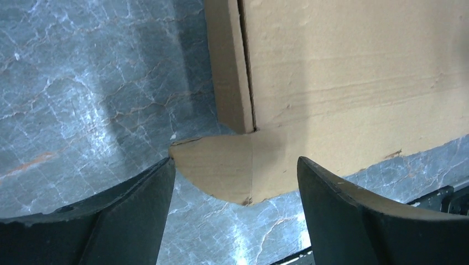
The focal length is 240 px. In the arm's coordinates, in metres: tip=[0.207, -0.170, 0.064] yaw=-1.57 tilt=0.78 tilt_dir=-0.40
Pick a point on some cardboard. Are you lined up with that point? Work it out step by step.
Cardboard: at (357, 68)
Going straight down, the gripper lands at: (235, 163)
Error right in the image ≈ 0.088 m
Error up in the image ≈ 0.059 m
Image right, in the arm's axes = (cos(yaw), sin(yaw)) = (cos(-1.57), sin(-1.57)) = (0.001, -1.000)
Image up, in the arm's axes = (-sin(yaw), cos(yaw)) = (1.000, 0.001)
Move = error right × image right + error up × image up = 0.088 × (0.001, -1.000) + 0.059 × (1.000, 0.001) = (0.059, -0.088) m
Goal = tip + move = (0.207, -0.170) + (0.059, -0.088) = (0.266, -0.258) m
Length of the move = √(0.059² + (-0.088)²) = 0.106 m
Lined up (within 0.02 m)? 0.106 ≥ 0.02, so no
